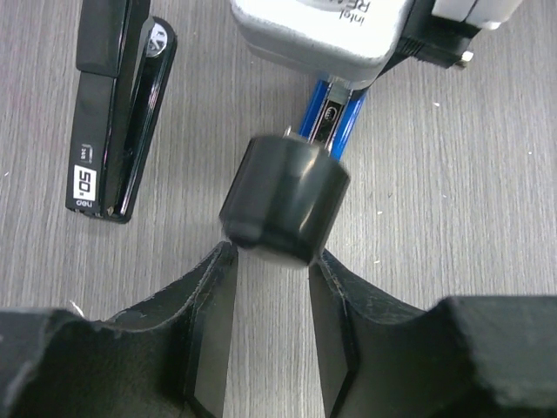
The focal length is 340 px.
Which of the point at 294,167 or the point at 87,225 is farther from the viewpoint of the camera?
the point at 87,225

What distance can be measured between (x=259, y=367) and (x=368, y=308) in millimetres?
171

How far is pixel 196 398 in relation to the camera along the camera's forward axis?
2.92 inches

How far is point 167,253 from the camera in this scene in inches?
9.17

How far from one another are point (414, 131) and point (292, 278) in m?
0.140

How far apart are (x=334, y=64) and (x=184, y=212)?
0.176 metres

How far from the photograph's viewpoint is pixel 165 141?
24.4cm

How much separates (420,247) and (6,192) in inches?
11.50

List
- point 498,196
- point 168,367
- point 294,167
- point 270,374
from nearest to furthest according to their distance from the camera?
point 168,367, point 294,167, point 270,374, point 498,196

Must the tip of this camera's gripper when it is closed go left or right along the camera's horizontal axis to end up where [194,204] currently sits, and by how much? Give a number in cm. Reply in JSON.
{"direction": "left", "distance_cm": 5.6}

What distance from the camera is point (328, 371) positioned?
99 mm

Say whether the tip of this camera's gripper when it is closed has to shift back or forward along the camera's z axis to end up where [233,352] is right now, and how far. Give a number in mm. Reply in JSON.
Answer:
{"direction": "forward", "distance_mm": 76}

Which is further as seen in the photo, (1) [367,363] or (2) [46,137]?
(2) [46,137]

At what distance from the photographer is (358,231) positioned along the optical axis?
240 mm

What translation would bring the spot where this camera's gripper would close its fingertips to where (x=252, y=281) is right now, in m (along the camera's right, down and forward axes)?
(-0.015, 0.030, 0.083)

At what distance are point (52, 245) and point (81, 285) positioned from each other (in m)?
0.034

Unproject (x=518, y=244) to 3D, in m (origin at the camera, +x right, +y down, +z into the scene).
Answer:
(0.172, 0.024, 0.243)

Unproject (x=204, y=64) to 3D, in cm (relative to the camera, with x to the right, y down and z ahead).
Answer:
(-5.5, -10.9, 25.3)

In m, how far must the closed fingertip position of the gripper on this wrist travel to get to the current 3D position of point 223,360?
0.050

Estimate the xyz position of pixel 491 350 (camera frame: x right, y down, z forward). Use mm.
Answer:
(20, 13, 32)

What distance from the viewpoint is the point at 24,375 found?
1.19 inches

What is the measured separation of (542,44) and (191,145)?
283 mm

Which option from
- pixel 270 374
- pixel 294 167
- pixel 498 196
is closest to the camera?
pixel 294 167

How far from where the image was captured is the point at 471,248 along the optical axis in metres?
0.241

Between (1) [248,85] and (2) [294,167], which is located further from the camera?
(1) [248,85]

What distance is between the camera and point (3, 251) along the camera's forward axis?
22.9 centimetres

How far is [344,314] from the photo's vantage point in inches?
3.06
